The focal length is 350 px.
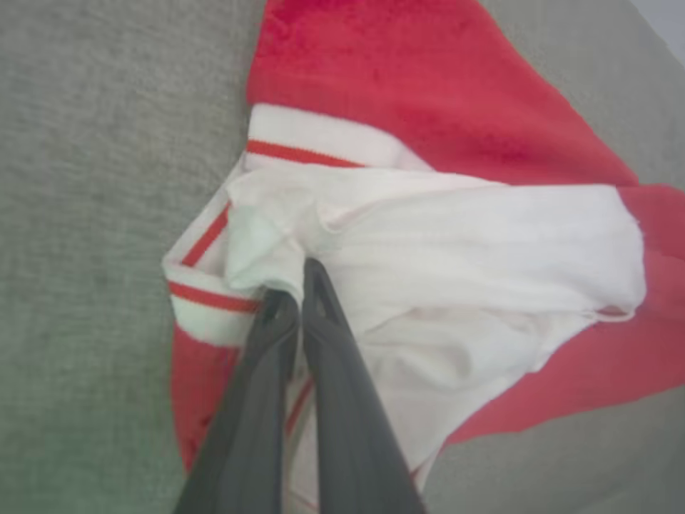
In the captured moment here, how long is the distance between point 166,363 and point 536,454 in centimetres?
20.0

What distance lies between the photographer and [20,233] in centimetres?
7.6

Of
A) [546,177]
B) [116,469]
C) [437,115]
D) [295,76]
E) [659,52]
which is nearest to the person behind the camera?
[116,469]

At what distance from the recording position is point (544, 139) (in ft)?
0.554

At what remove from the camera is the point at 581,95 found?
0.727ft

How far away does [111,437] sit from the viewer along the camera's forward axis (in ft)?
0.280

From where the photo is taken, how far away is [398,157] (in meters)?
0.133

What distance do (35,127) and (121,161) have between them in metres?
0.021

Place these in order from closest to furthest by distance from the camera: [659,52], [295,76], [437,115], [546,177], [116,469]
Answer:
1. [116,469]
2. [295,76]
3. [437,115]
4. [546,177]
5. [659,52]

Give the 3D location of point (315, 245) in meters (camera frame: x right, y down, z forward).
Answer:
(-0.008, -0.004, 0.106)

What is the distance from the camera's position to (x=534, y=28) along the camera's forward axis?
0.655 ft

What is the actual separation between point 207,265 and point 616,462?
30.2cm

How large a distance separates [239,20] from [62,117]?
0.062 meters

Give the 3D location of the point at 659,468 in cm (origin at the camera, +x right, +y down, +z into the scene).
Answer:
(25.4, 17.0, 28.7)

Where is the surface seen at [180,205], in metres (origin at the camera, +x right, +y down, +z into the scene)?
(-0.045, -0.015, 0.095)

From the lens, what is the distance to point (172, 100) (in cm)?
9.5

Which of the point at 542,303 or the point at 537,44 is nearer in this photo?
the point at 542,303

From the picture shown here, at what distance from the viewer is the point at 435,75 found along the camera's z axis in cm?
14.1

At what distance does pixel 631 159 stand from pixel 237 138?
284mm

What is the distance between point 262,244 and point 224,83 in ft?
0.172

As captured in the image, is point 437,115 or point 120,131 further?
point 437,115

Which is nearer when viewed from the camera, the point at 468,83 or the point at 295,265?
the point at 295,265

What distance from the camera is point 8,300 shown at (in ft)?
0.244
